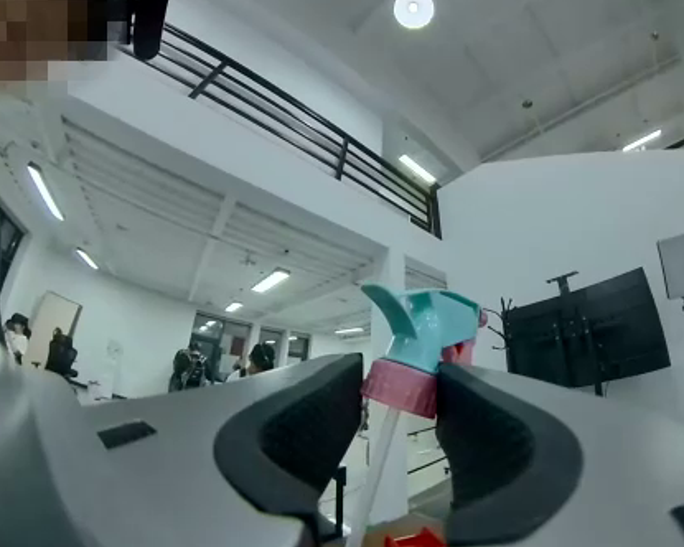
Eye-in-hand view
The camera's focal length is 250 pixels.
Depth of the point at (524,274) from the viewer (meters)? No need to be exact. Just the number.
=> 1.8
From the camera's point of view, is the point at (632,247) or the point at (454,135) farther away?
=> point at (454,135)
Depth estimate for the point at (396,127), please. Give it in meters. No need to be exact. Just the number.
=> 3.8
How far is the point at (475,234) located from the point at (454,135) (meters)? No need to be exact. Just the number.
=> 2.9
